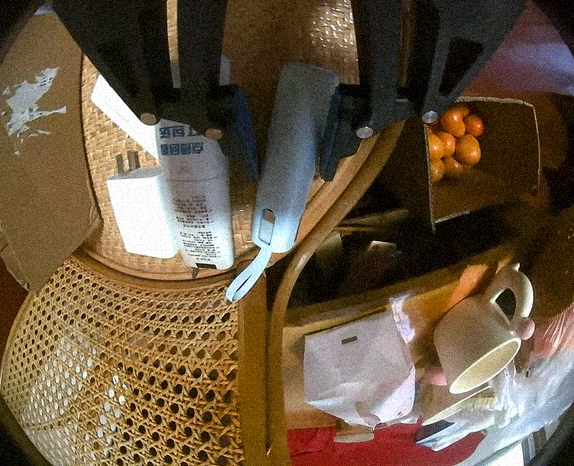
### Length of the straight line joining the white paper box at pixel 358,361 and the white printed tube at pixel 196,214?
about 17.2 cm

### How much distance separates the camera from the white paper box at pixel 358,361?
about 16.1 cm

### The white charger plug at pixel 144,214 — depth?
about 13.0 cm

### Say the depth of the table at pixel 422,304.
about 19.6 cm

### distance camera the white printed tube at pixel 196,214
about 12.6 cm

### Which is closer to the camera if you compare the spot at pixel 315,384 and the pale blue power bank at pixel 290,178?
the pale blue power bank at pixel 290,178

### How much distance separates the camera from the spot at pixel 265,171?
about 11.3 cm

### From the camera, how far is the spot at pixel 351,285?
about 38.8 cm

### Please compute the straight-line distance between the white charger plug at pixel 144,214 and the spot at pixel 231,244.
about 6.8 cm

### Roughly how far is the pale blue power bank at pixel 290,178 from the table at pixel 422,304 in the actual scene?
about 19.5 cm

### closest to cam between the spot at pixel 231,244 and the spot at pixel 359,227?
the spot at pixel 231,244

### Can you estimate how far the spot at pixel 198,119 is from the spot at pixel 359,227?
about 39.8 cm

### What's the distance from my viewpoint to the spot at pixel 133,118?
about 10.6 cm

